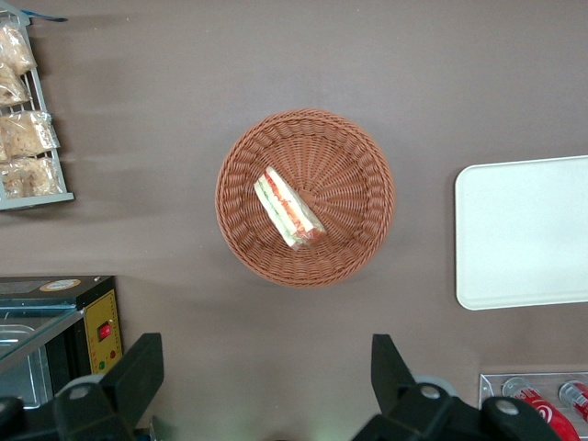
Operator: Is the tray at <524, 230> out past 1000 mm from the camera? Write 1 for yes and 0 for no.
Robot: 0
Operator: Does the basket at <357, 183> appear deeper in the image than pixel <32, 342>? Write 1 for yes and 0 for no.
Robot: 1
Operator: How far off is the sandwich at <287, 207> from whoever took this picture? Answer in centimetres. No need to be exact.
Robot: 54 cm
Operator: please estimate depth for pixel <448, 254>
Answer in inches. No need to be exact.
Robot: 26 in
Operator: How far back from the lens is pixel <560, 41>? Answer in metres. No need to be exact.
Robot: 0.58 m
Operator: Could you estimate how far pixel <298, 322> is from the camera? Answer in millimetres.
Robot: 681 mm
